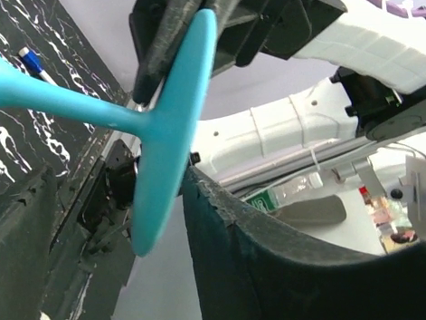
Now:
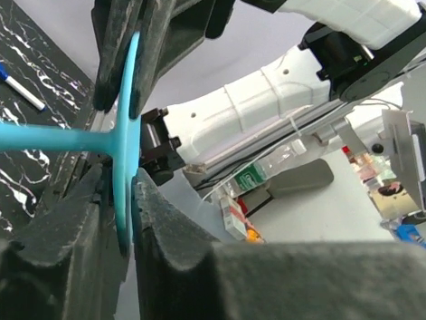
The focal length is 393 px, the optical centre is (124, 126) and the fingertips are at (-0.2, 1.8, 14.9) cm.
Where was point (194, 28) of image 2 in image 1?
[226, 52]
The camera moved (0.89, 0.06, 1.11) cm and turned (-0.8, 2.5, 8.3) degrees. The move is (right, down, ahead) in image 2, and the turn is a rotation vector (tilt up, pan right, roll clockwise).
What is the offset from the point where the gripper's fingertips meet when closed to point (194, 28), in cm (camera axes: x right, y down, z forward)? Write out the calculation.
Same point in image 1: (226, 52)
Lens distortion: small
With the camera's turn undone = (226, 52) rotated by (0.8, -2.5, -8.3) degrees = (196, 34)
Shift in y = 34 - 28 = 6 px, too small to triangulate
Depth ≈ 17.7 cm
Right of the camera = (x - centre x) * depth / focal length = (194 - 124) * 17.7 / 393 = 3.2 cm
Down from the camera = (y - centre y) * depth / focal length = (28 - 126) * 17.7 / 393 = -4.4 cm
From the fingertips = (right, down, depth) - fingertips = (3.2, -4.4, 17.7) - (-0.2, 1.8, 14.9) = (3.4, -6.2, 2.8) cm
Between the fingers? no
